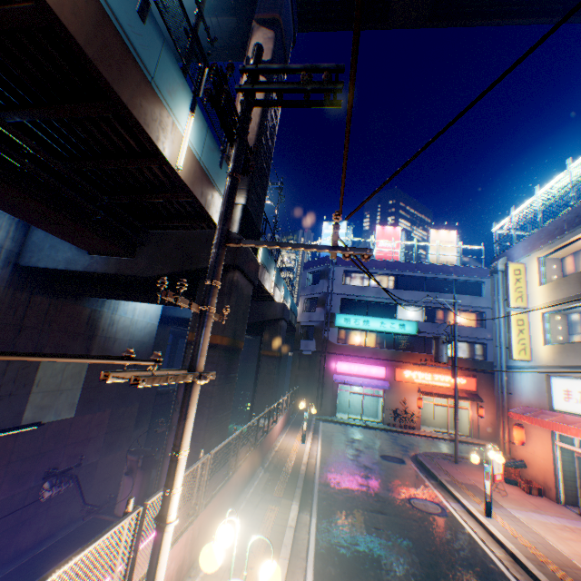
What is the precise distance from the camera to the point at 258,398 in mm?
23844

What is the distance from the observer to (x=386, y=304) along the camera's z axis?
29594mm

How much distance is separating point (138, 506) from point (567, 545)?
510 inches

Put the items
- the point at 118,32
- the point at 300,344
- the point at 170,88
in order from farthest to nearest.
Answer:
1. the point at 300,344
2. the point at 170,88
3. the point at 118,32

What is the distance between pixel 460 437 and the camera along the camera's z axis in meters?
25.0

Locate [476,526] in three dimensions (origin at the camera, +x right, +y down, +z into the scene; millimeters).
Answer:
(6381, 8097, 9984)

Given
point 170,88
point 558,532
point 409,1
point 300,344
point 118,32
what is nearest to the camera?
point 118,32

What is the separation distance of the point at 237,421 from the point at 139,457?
39.5 m

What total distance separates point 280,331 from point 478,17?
24.7 m

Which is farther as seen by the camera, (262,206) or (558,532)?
(262,206)

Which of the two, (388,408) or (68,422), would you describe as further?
(388,408)

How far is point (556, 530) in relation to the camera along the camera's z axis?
10.0m

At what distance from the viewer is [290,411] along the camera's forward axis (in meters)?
24.4

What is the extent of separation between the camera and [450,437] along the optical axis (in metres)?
24.4

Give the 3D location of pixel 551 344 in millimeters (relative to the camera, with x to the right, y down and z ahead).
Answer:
(12466, 2580, 13875)

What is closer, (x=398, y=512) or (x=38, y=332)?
(x=398, y=512)

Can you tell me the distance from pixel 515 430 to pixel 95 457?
78.3 feet

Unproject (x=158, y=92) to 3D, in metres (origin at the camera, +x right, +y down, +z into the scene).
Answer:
(-3.28, -4.93, 7.22)

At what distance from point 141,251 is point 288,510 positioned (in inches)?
428

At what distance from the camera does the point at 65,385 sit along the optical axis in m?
15.5

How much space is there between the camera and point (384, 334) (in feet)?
94.7

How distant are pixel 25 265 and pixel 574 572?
21344mm

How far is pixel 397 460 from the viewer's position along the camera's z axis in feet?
54.0
